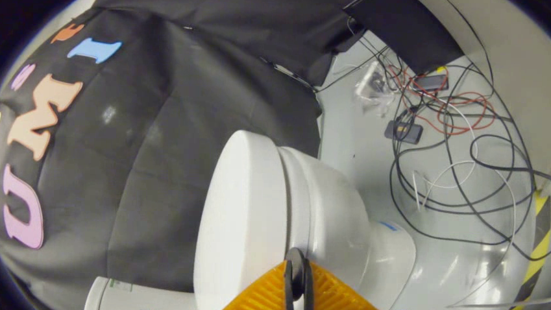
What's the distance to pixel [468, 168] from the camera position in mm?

321 millimeters

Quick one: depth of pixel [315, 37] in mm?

1016 millimeters

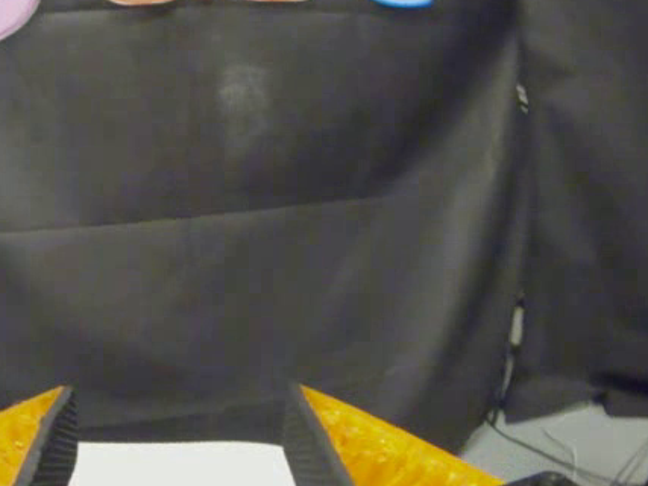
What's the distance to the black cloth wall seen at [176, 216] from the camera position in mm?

727 millimeters

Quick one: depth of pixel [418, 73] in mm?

861 millimeters

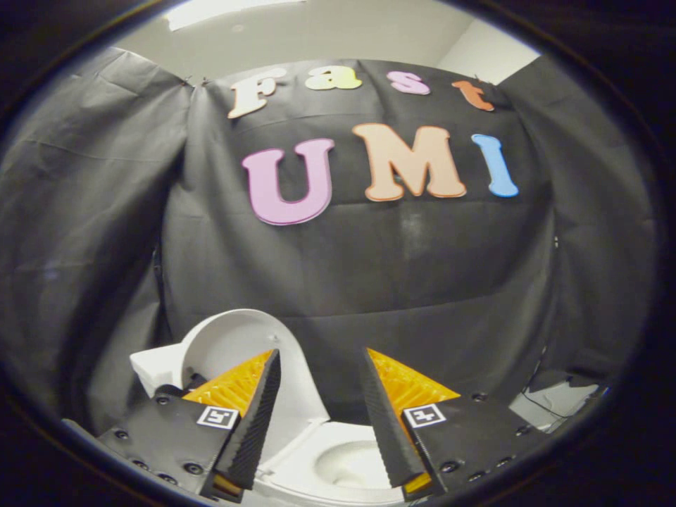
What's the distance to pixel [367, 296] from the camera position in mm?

662 millimeters

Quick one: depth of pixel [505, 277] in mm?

643 millimeters

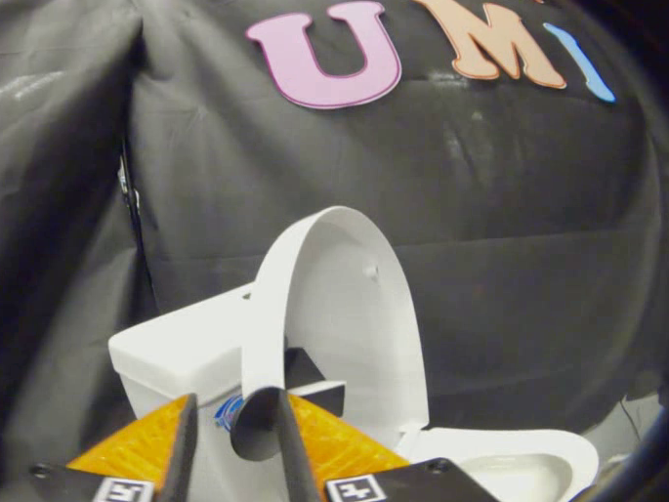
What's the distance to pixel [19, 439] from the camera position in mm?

220 millimeters

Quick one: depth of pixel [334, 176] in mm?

610 millimeters

